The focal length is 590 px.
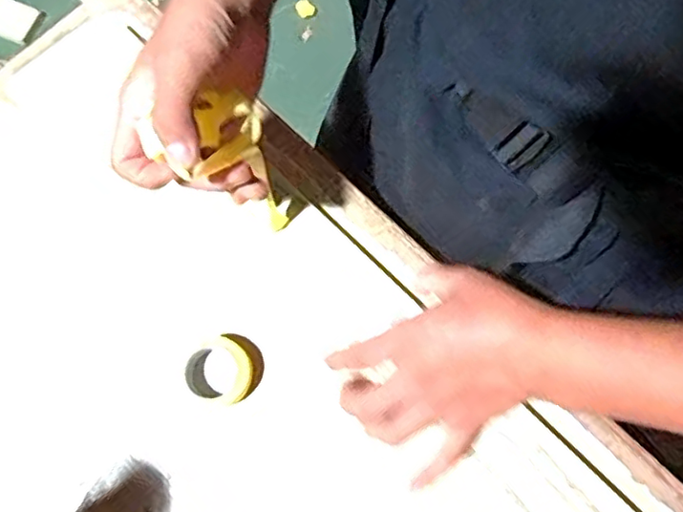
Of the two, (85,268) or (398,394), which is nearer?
(398,394)

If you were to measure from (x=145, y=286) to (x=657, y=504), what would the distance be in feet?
1.601

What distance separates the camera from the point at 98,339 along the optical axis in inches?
23.19

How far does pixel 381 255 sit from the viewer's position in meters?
0.486

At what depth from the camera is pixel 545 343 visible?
0.357 meters

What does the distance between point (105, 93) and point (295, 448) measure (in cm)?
39.2

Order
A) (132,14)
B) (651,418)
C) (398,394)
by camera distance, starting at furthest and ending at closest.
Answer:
(132,14), (398,394), (651,418)

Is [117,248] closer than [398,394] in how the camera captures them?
No

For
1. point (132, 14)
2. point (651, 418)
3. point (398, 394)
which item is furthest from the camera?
point (132, 14)

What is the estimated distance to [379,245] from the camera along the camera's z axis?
48.8cm

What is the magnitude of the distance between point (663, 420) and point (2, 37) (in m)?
1.952

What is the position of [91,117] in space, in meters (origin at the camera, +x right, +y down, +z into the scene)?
(-0.236, -0.130, 0.573)

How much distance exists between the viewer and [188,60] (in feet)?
1.072

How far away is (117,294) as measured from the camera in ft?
1.953

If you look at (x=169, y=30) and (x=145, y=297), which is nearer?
(x=169, y=30)

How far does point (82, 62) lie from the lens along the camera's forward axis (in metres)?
0.559

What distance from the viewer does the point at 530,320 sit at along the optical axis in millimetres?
364

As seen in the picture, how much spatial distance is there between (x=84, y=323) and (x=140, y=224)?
10.9 cm

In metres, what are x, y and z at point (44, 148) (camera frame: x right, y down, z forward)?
(-0.274, -0.099, 0.563)

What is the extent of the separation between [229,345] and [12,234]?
256 mm

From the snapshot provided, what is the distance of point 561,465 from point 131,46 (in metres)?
0.517

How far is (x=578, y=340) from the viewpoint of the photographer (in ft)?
1.145

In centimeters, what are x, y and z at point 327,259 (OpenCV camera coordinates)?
(-1.4, 0.4, 61.1)
